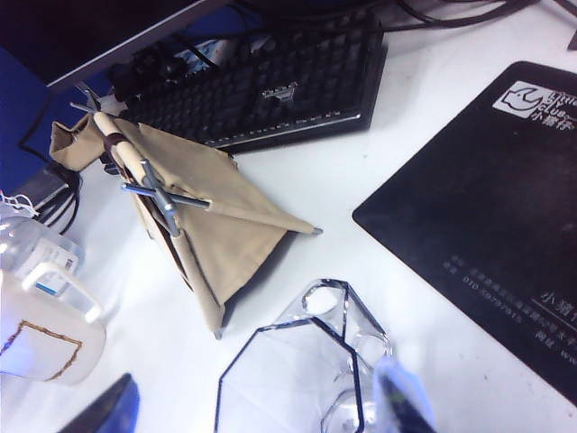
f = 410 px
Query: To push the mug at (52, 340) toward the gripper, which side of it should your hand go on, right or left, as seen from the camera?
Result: left
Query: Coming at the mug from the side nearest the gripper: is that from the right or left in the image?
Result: right
